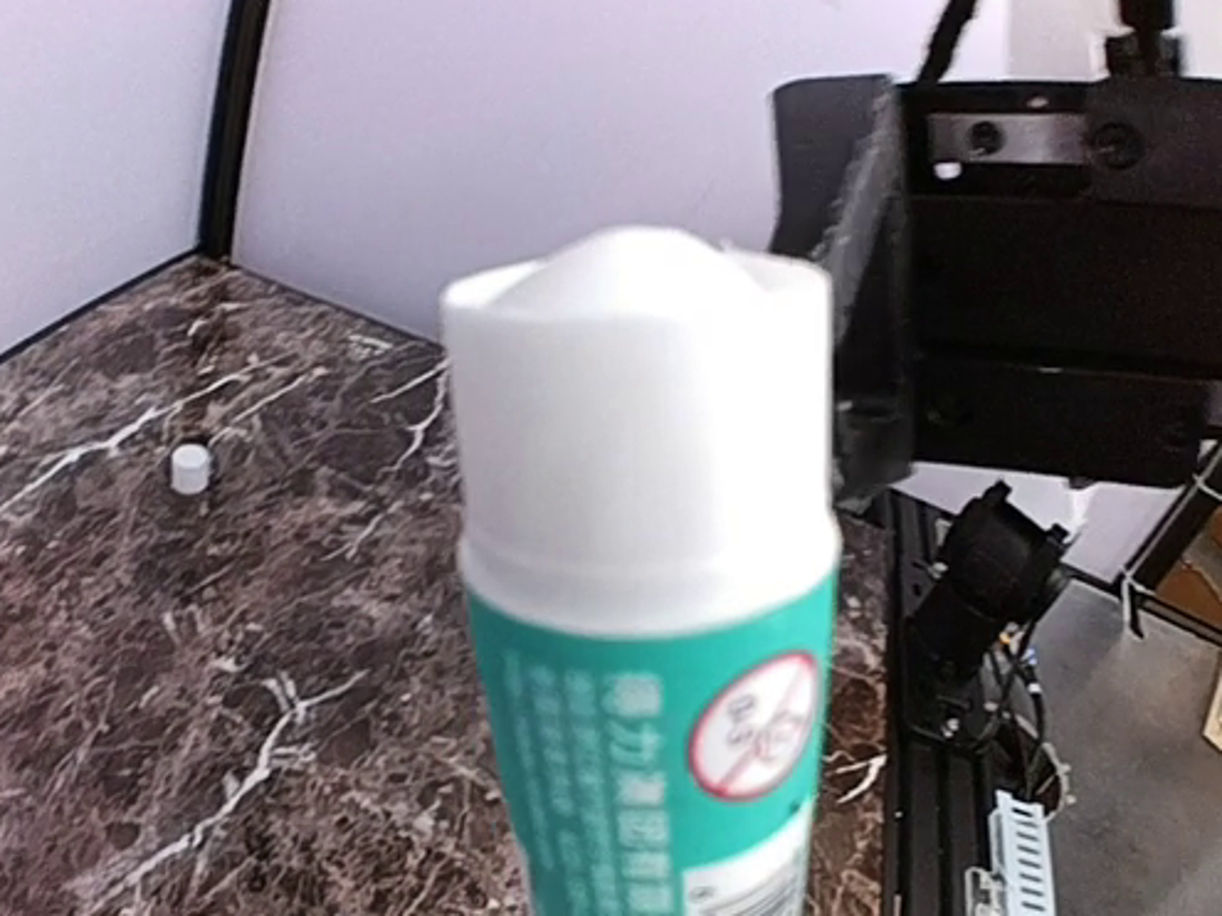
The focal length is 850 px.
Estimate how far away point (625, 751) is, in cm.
4.8
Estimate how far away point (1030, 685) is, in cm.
59.4
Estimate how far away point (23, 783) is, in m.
0.307
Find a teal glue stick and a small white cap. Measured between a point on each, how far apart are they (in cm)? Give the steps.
Teal glue stick: at (650, 544), depth ≈ 4.3 cm
Small white cap: at (188, 462), depth ≈ 48.4 cm
Offset in the image plane ≈ 29.7 cm
Depth offset = 48.4 − 4.3 = 44.1 cm
Distance = √(offset in the image plane² + depth offset²) = √(29.7² + 44.1²) = 53.2 cm
